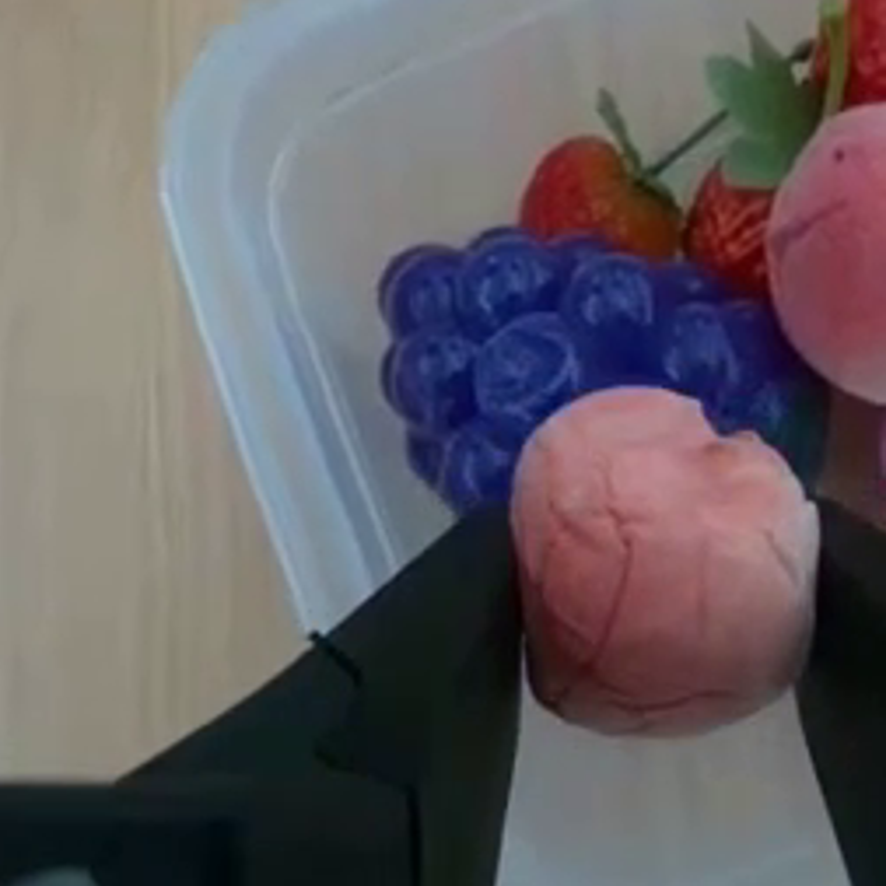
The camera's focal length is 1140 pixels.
Width of the produce at pixel 663,516 please. (in cm)

2 centimeters

What depth does the camera see the produce at pixel 663,516 at (cm)?

9 centimeters

